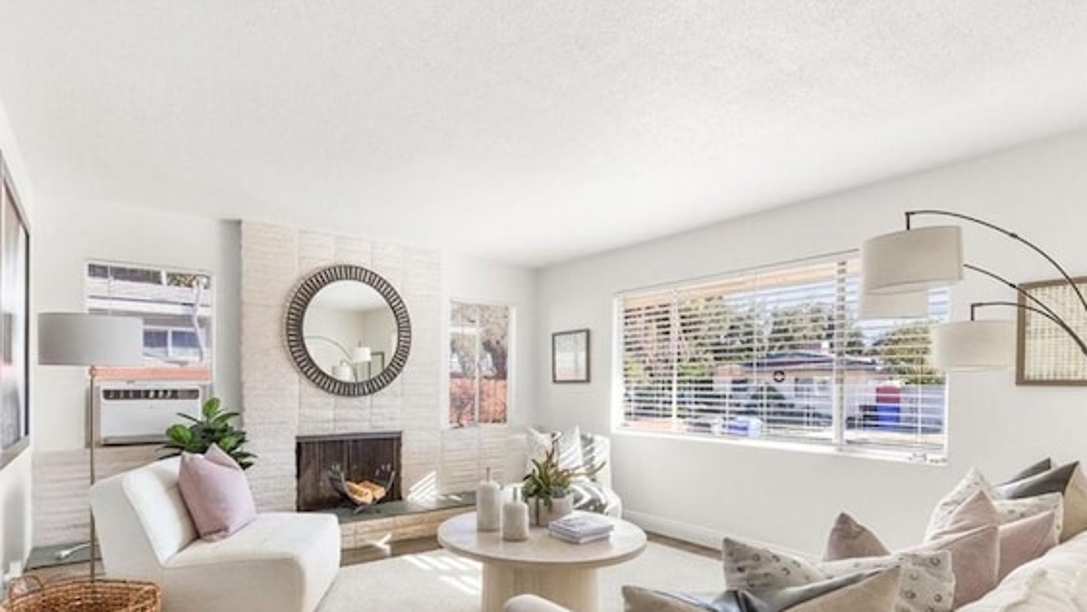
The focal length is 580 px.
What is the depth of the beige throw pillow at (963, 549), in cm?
131.2
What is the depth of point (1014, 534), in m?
1.635
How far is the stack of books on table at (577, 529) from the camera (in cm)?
292.1
